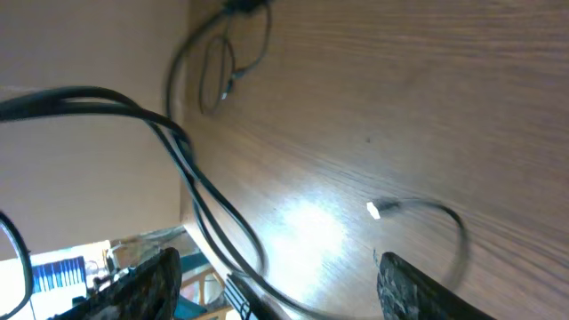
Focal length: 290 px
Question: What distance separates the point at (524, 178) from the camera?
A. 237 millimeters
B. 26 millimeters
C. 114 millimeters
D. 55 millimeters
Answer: A

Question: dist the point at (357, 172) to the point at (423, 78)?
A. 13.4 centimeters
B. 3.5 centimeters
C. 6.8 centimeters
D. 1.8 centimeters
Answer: A

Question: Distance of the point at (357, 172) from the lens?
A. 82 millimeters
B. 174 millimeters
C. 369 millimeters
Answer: C

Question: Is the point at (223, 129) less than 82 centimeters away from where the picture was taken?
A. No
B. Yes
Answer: B

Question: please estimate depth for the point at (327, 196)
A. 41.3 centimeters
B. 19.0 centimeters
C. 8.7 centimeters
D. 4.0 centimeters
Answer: A

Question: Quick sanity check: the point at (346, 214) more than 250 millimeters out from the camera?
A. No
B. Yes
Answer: B

